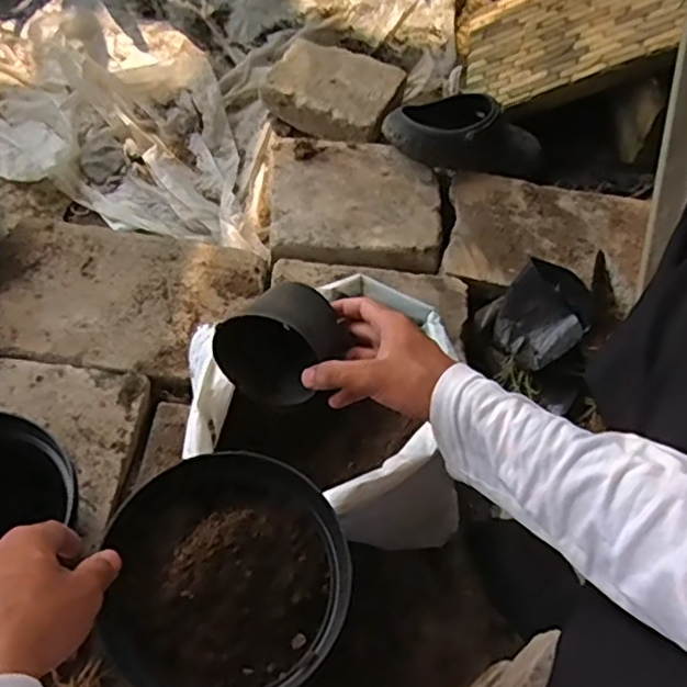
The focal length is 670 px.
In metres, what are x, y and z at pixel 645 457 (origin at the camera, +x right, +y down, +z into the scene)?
(0.193, 0.072, 0.428)

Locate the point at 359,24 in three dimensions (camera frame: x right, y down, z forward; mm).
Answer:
(30, -609, 1282)

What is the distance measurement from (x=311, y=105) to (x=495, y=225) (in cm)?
35.4

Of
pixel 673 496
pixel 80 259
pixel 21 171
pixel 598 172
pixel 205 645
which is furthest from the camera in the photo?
pixel 598 172

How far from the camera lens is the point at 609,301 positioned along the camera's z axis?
0.952 meters

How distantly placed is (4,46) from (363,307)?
0.997m

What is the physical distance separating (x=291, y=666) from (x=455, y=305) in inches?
21.14

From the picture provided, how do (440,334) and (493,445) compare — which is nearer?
(493,445)

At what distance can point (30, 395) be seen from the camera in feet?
2.524

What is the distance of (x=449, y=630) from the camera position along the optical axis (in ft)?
2.283

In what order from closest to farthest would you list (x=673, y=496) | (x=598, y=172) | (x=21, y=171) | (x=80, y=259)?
(x=673, y=496), (x=80, y=259), (x=21, y=171), (x=598, y=172)

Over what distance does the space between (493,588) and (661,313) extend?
1.164 ft

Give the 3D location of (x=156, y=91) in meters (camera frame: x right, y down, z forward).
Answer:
(-0.308, -0.415, 1.106)

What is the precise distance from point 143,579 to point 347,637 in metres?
0.297

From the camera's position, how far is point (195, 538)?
484 millimetres

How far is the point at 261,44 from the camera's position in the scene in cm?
124.1

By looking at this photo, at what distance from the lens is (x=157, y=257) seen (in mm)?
879

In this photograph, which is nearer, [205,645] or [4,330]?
[205,645]

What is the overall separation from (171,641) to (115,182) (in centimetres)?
76.2

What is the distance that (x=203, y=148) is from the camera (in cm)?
108.4

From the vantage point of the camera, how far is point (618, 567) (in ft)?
1.382

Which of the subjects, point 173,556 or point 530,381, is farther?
point 530,381

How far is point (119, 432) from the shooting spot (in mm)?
758
